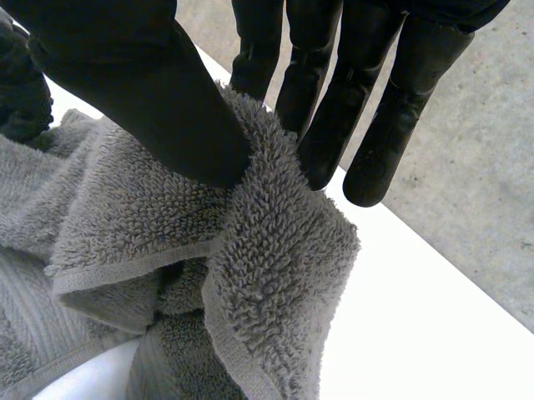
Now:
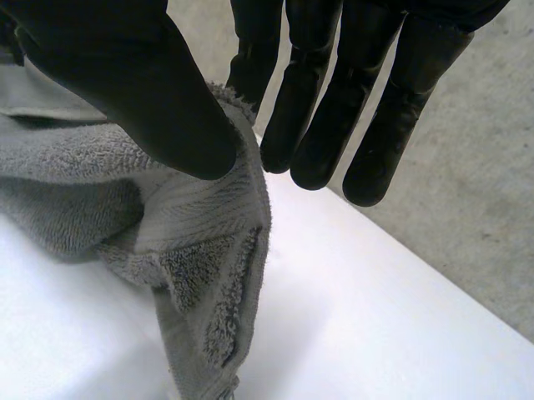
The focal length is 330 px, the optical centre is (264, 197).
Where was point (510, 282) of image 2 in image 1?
out of view
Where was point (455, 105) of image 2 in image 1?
[507, 99]
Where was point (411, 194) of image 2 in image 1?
[446, 194]
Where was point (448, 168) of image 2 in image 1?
[491, 169]
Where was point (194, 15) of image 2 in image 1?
out of view
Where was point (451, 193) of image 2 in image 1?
[492, 197]
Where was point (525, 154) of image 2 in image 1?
out of view
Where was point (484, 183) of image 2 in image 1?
[531, 189]
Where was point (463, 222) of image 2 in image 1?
[501, 228]
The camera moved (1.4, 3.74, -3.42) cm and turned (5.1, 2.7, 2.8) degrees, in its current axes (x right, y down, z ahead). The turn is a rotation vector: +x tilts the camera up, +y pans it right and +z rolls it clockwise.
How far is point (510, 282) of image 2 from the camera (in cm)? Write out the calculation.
Match in image 1: out of view, so can't triangulate
Depth ≈ 57.4 cm
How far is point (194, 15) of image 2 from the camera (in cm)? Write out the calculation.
Match in image 1: out of view, so can't triangulate
Depth ≈ 83.0 cm
